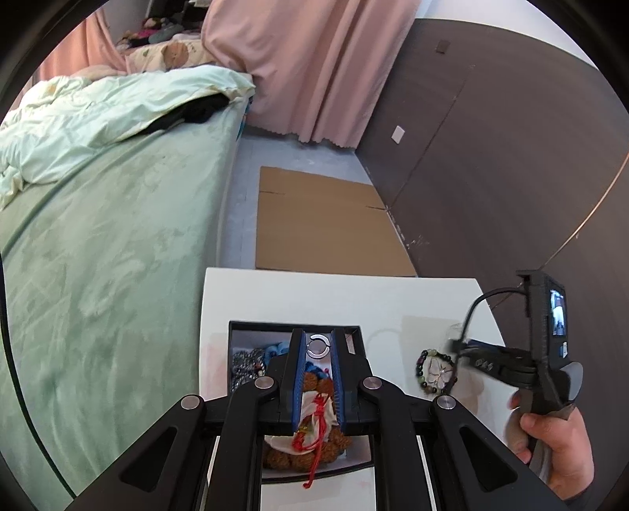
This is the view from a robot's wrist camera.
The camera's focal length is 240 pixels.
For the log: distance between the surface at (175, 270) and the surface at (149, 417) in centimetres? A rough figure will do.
16 centimeters
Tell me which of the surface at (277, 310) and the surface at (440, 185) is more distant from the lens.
the surface at (440, 185)
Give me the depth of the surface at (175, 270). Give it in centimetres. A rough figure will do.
24 centimeters
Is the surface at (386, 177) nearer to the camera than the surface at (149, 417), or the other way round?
the surface at (149, 417)
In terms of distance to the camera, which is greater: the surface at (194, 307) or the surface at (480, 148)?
the surface at (480, 148)
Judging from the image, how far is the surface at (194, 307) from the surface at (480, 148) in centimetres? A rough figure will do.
98 centimeters
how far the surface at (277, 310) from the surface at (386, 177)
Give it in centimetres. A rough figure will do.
124 centimeters
